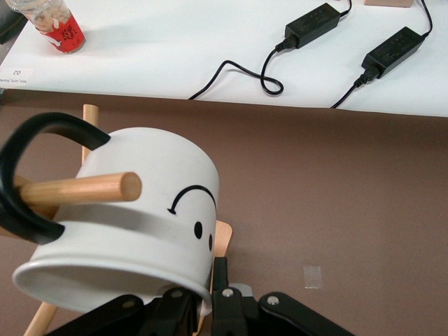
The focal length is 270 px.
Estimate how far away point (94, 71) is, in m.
0.564
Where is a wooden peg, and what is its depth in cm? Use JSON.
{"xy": [85, 190], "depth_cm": 10.3}
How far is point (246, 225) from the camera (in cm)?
40.9
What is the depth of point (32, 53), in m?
0.599
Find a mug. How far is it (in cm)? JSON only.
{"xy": [134, 224], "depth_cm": 11.6}
